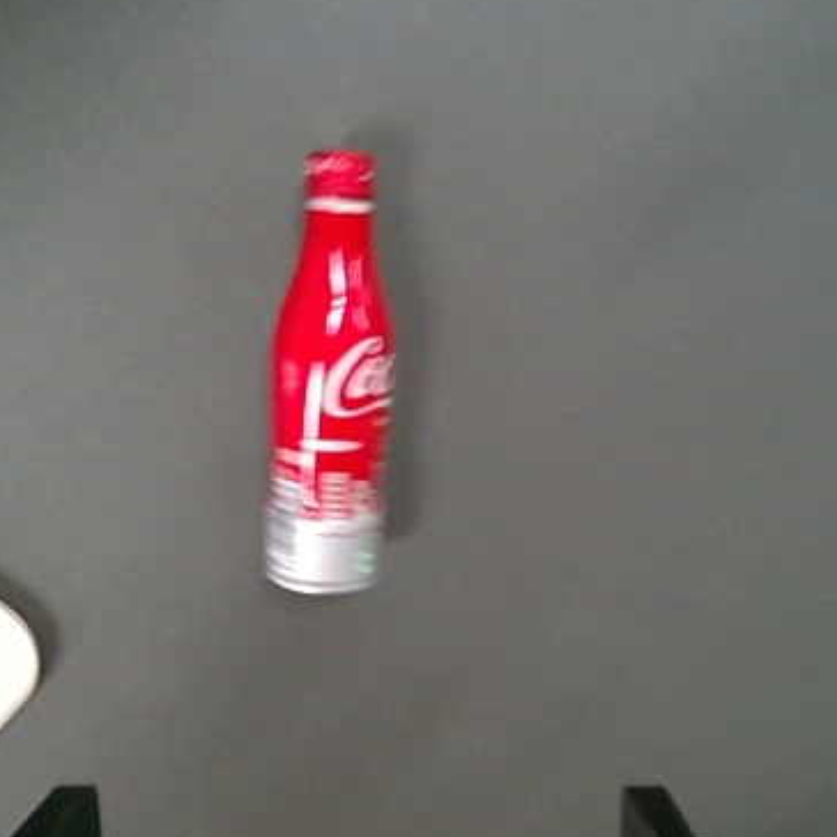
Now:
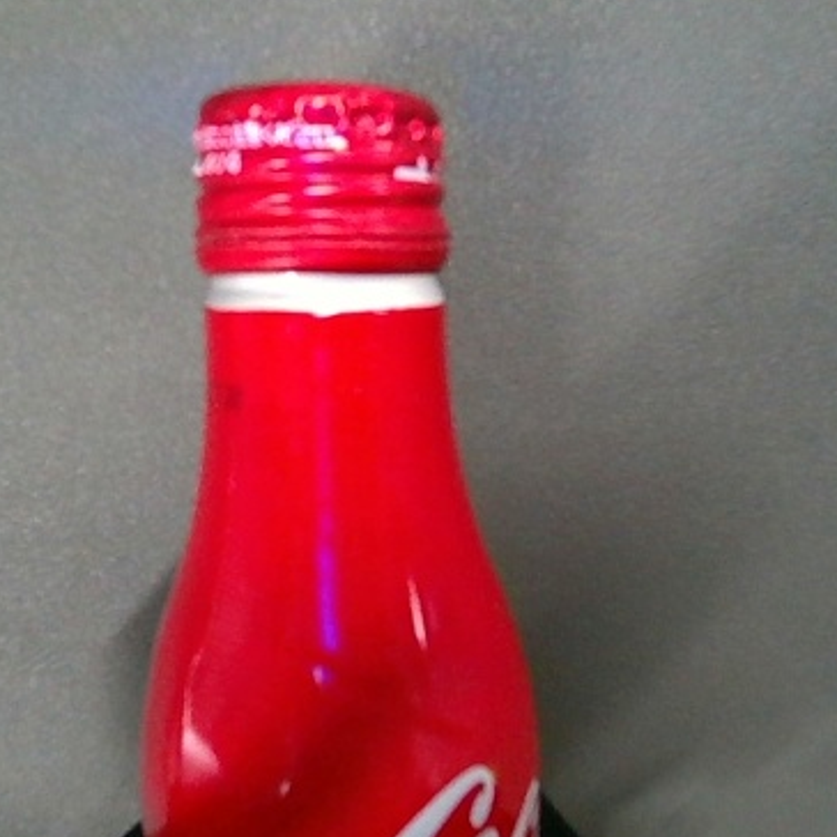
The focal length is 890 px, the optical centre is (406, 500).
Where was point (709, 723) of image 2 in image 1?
[454, 358]
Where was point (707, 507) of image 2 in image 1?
[453, 274]
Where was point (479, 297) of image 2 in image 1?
[376, 193]
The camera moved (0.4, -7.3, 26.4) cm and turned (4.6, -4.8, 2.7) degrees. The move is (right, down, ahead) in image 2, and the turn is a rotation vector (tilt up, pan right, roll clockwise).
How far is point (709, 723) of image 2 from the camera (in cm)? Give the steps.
Same point in image 1: (454, 358)
Lens distortion: small
Without the rotation = (454, 358) rotated by (-4.6, 4.8, -2.7) degrees = (523, 426)
Disparity in y = 426 - 723 = -297 px
Pixels from centre = 426 - 500 = -74 px
Depth = (focal length * move down - pixels from centre * move ahead) / disparity = (890 * (-7.3) - (-74) * 26.4) / (-297) = (-6497 - (-1953.6)) / (-297) = -4543.4 / (-297) = 15.3 cm
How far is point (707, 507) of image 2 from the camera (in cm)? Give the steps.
Same point in image 1: (453, 274)
Lens distortion: small
Without the rotation = (453, 274) rotated by (-4.6, 4.8, -2.7) degrees = (518, 344)
Disparity in x = 518 - 707 = -189 px
Pixels from centre = 518 - 406 = 112 px
Depth = (focal length * move right - pixels from centre * move ahead) / disparity = (890 * 0.4 - 112 * 26.4) / (-189) = (356 - 2956.8) / (-189) = -2600.8 / (-189) = 13.8 cm
